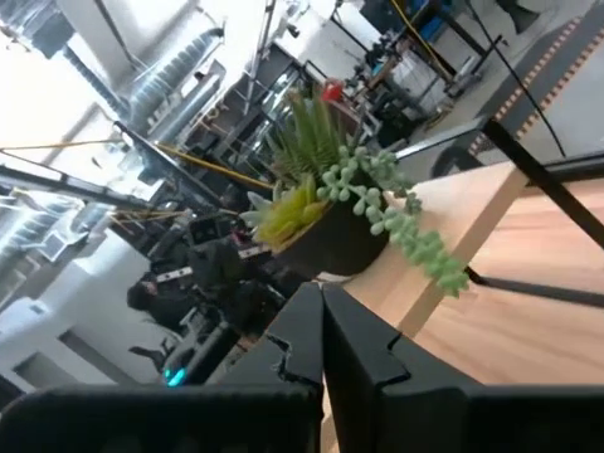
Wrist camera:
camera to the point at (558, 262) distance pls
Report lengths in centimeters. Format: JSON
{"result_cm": 38.2}
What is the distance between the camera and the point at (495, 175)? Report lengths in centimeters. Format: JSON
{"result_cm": 25.3}
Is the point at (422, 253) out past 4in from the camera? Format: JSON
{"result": true}
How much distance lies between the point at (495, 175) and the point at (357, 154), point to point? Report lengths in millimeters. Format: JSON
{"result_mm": 97}
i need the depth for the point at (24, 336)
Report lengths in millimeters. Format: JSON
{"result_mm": 4922}
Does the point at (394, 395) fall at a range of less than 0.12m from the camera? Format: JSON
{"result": true}
